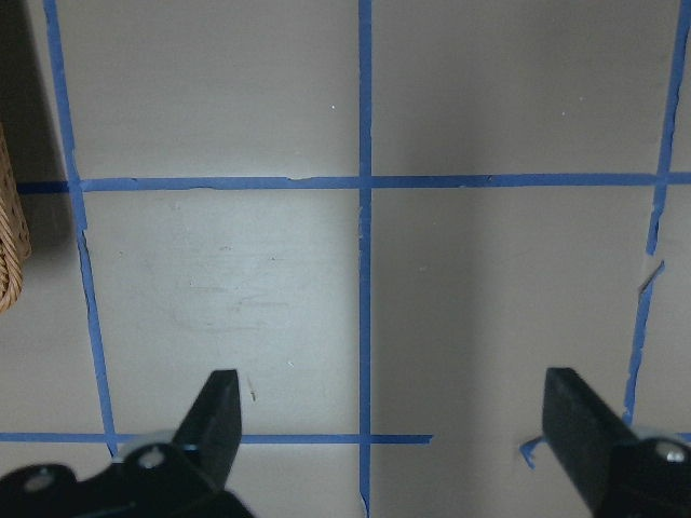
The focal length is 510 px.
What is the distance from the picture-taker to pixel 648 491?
85mm

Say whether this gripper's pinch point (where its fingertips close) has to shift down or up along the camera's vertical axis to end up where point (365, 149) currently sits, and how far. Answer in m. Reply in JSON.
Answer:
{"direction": "up", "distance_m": 0.126}

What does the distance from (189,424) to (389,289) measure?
0.33 metres

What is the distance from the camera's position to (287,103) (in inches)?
15.79

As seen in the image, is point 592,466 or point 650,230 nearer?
point 592,466

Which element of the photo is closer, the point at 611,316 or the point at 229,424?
the point at 229,424

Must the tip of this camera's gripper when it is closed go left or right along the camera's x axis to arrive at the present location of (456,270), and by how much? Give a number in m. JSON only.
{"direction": "right", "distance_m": 0.076}

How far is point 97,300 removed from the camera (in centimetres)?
44.7

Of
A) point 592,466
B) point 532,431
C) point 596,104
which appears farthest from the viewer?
point 532,431

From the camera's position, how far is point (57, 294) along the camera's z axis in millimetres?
446

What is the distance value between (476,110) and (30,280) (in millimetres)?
407

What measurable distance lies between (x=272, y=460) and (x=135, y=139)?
0.32 m

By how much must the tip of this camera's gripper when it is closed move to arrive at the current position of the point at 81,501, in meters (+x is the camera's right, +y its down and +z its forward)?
(-0.062, 0.007, -0.066)

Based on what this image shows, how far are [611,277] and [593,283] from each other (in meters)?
0.02

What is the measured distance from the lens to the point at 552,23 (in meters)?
0.38

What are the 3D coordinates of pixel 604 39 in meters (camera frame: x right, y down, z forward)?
(0.191, -0.167, 0.384)

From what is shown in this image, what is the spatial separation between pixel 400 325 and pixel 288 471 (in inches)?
7.23

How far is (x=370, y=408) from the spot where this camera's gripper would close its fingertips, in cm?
32.6

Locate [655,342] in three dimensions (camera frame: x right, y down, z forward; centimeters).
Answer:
(26.8, 7.6, 44.7)

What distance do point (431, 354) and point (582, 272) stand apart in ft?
0.48

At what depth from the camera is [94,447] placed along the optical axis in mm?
485

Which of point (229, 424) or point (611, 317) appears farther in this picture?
point (611, 317)

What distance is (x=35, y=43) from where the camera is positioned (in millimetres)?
392

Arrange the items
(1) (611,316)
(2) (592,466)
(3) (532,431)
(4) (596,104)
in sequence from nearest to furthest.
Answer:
(2) (592,466)
(4) (596,104)
(1) (611,316)
(3) (532,431)

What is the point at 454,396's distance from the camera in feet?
1.52

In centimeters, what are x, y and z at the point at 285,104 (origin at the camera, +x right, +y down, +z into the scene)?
(-5.5, -12.2, 40.1)

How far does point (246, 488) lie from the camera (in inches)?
19.42
